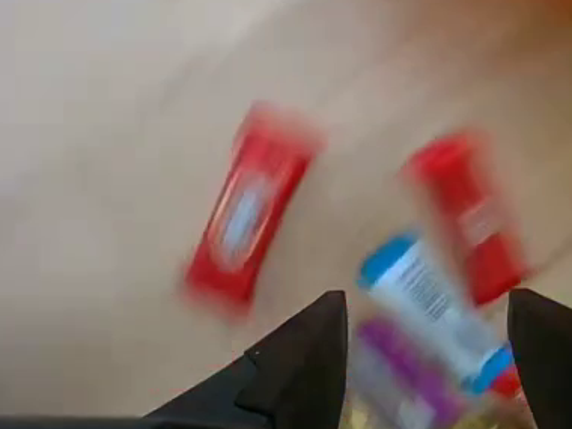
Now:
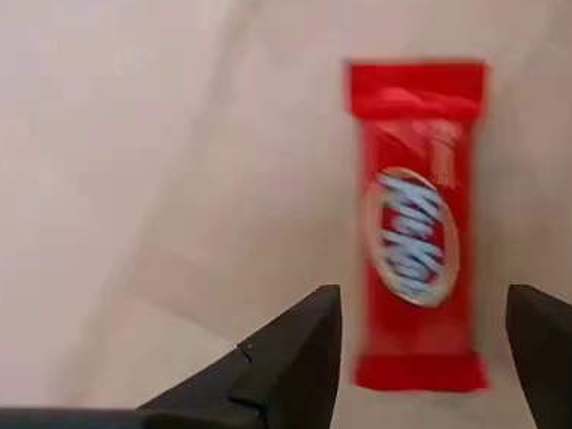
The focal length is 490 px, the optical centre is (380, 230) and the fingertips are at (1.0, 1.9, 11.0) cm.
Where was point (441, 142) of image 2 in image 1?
[284, 170]
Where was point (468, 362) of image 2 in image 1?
[244, 298]
